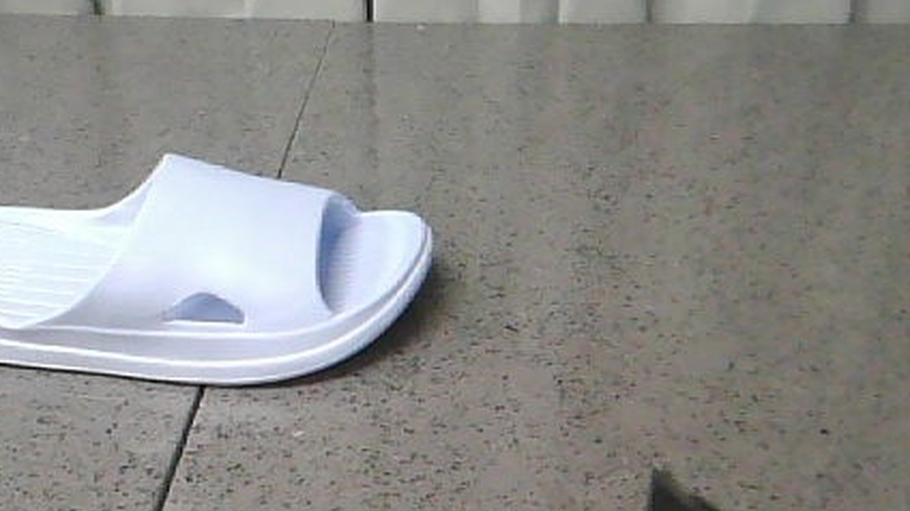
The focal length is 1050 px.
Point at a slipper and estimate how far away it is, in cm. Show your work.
Position in the image: (222, 275)
Edges: (140, 377), (163, 157)
Size in pixels = sqrt((163 - 140)^2 + (377 - 157)^2) = 221 px
True size ≈ 9.5 cm
Distance from the camera = focal length * true size / size in pixels = 1050 * 9.5 / 221 = 45.1 cm
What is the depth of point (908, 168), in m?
0.553
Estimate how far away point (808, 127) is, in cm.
59.3
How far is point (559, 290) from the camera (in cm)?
47.2
